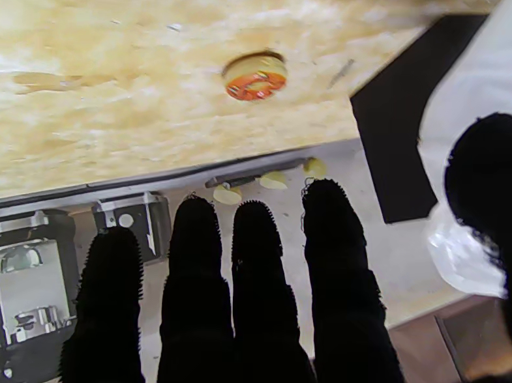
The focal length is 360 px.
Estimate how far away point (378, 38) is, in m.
0.278
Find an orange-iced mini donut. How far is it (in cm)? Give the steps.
Position in the image: (254, 76)
Endpoints: (224, 84), (286, 69)
Span in pixels = sqrt((286 - 224)^2 + (84 - 69)^2) = 64 px
Real span ≈ 4.8 cm
Depth = focal length * real span / span in pixels = 360 * 4.8 / 64 = 27.0 cm
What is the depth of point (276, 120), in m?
0.426
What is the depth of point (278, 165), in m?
0.623
